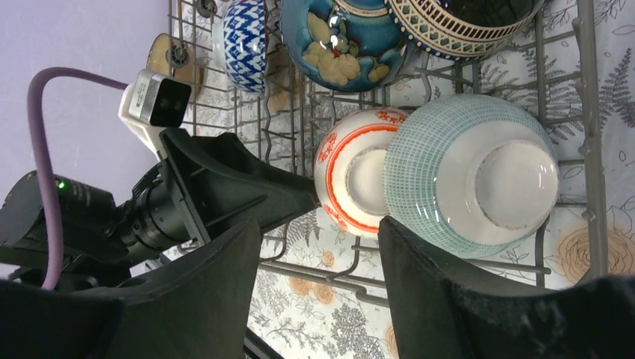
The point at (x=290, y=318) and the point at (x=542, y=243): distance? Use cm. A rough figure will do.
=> about 30 centimeters
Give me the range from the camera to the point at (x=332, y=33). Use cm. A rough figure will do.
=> about 23 centimeters
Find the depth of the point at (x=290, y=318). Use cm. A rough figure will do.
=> about 41 centimeters
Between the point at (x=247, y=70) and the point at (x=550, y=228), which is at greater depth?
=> the point at (x=247, y=70)
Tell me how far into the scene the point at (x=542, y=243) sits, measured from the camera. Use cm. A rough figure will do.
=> about 23 centimeters
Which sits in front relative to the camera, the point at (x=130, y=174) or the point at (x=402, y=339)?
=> the point at (x=402, y=339)
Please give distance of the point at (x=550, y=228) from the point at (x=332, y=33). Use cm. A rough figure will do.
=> about 21 centimeters
